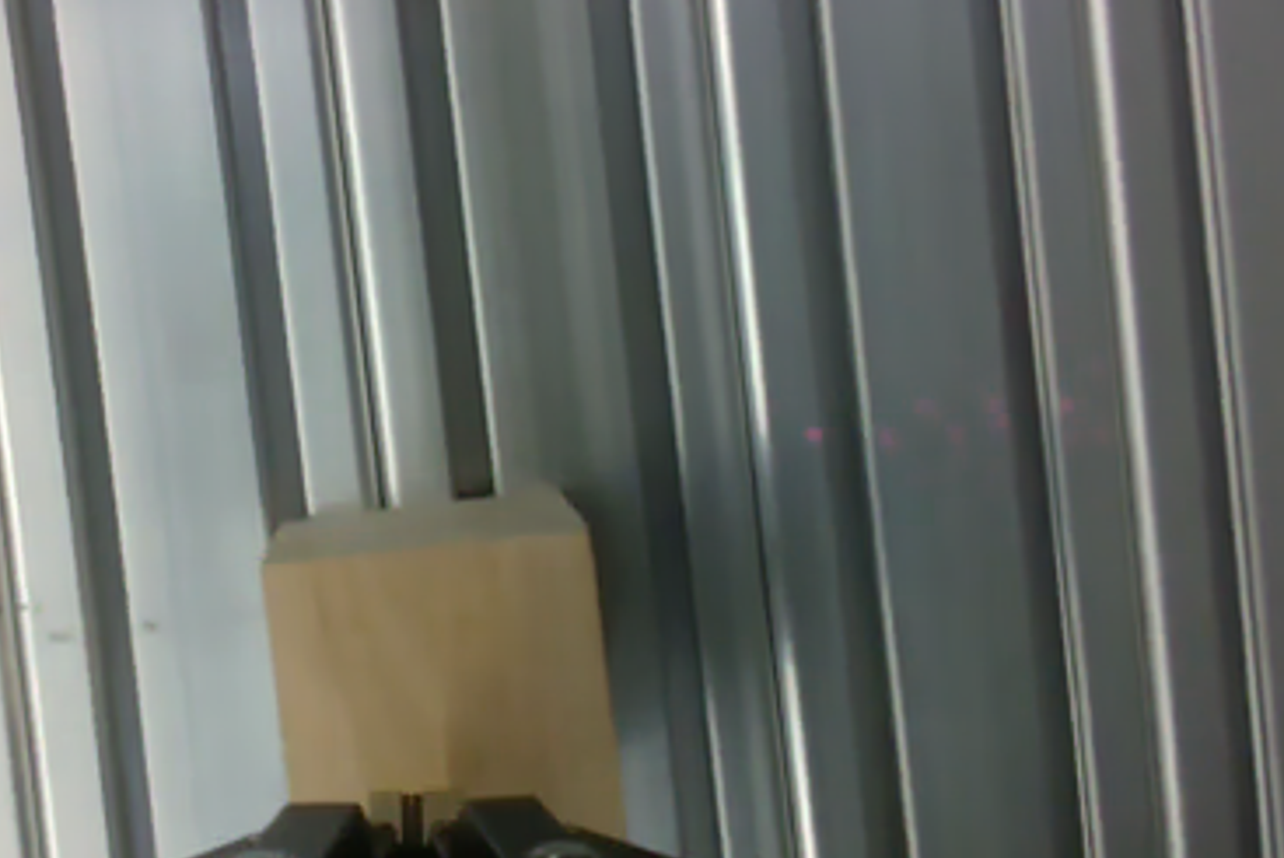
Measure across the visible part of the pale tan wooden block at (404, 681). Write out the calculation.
Actual size ≈ 5.6 cm
Endpoints: (281, 696), (604, 658)
Apparent size = √((604 − 281)² + (696 − 658)²) = 325 px
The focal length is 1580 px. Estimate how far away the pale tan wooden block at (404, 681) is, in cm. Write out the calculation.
Distance = focal length × actual size ÷ apparent size = 1580 × 5.6 ÷ 325 = 27.2 cm
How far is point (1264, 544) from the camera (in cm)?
33.5
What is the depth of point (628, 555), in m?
0.33
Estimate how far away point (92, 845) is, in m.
0.33
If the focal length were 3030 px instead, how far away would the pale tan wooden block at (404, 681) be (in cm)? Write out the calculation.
Distance = focal length × actual size ÷ apparent size = 3030 × 5.6 ÷ 325 = 52.2 cm
